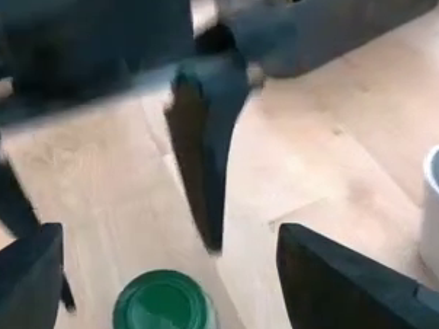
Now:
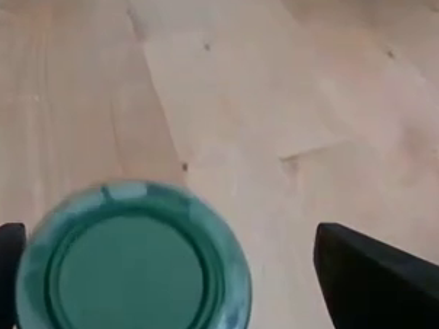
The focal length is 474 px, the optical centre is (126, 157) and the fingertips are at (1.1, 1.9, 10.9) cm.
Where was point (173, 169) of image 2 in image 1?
[197, 244]
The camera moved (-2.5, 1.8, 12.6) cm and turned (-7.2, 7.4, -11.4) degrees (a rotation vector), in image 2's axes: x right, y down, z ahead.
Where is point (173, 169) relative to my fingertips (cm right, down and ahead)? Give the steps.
Match in image 1: (197, 244)
Lens distortion: small
With the camera's turn undone = (197, 244) rotated by (7.2, -7.4, 11.4) degrees = (123, 189)
Shift in x = 123 - 173 = -50 px
Pixels from centre = 123 - 126 = -3 px
Depth = (focal length * move right - pixels from centre * move ahead) / shift = (474 * (-2.5) - (-3) * 12.6) / (-50) = (-1185 - (-37.8)) / (-50) = -1147.2 / (-50) = 22.9 cm
Right of the camera = (x - centre x) * depth / focal length = (173 - 126) * 22.9 / 474 = 2.3 cm
Down from the camera = (y - centre y) * depth / focal length = (169 - 157) * 22.9 / 474 = 0.6 cm
From the fingertips = (right, down, depth) - fingertips = (2.3, 0.6, 22.9) - (1.1, 1.9, 10.9) = (1.2, -1.3, 12.0) cm
If I closed now, would that point be between the fingertips? no
